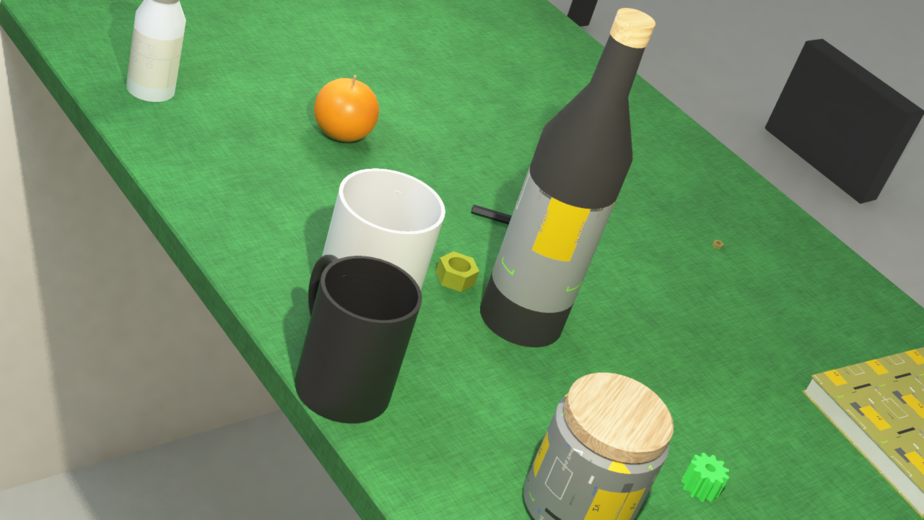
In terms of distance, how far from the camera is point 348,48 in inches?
56.93

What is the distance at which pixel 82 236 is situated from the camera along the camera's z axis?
63.00 inches

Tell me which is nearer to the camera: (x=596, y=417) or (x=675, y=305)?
(x=596, y=417)

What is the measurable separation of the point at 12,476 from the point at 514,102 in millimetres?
907

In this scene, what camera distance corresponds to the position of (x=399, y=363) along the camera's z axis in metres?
0.97

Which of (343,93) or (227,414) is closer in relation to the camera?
(343,93)

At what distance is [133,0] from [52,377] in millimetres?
576

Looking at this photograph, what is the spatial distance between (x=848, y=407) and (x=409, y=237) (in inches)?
16.69

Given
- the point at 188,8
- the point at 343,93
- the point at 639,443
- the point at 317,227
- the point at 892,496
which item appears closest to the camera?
the point at 639,443

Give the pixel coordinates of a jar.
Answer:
(599, 451)

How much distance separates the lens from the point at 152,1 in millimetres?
1205

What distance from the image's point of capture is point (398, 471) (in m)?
0.96

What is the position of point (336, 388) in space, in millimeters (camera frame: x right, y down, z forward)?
(-94, 95, 960)

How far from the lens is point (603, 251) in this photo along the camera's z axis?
1260 mm

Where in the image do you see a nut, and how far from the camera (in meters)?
(457, 271), 1.141 meters

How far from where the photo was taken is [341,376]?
953mm

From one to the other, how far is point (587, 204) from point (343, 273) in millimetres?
202

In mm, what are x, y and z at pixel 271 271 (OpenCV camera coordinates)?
(-162, 10, 1100)

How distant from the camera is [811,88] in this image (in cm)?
319.8
